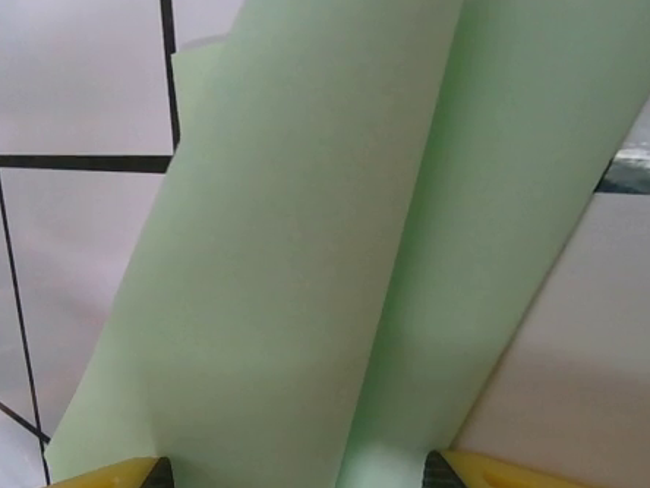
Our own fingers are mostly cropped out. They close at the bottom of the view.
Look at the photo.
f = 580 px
- fingers-to-paper near column 316, row 280 vertical offset, gripper frame: 3.4 cm up
- sideways alignment to the paper near column 316, row 280: 0.2 cm to the right
- the paper near column 316, row 280 distance from viewpoint: 8.4 cm
